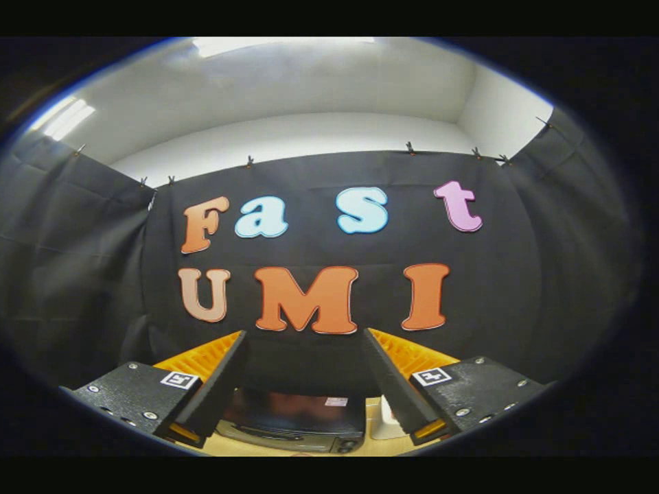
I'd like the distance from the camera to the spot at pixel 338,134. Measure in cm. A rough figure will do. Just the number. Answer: 209
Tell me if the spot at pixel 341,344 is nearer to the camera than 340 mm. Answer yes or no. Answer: no
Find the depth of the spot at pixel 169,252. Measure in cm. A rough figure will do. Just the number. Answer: 98
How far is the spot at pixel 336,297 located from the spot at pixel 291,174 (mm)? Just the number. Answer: 655
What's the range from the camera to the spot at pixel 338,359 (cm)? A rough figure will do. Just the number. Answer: 74
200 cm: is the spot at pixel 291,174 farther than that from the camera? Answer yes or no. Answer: no
